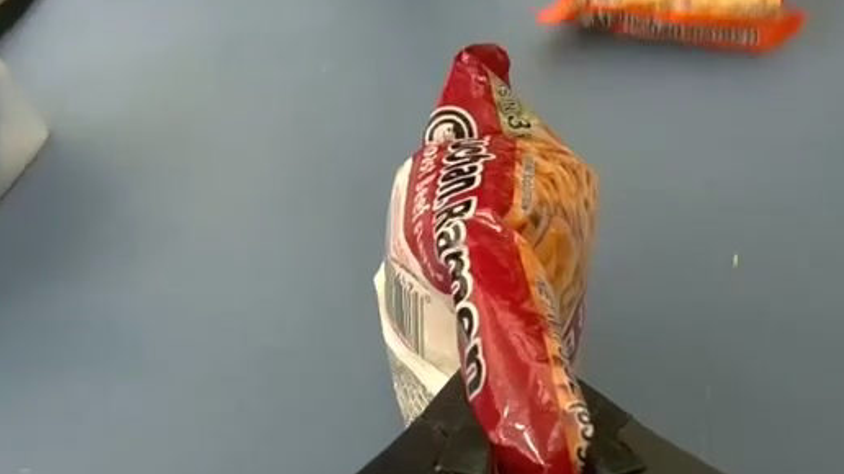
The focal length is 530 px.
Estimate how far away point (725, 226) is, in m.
0.245
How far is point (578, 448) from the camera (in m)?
0.067
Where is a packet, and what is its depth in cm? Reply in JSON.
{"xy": [712, 13], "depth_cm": 29.5}
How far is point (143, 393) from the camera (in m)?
0.237
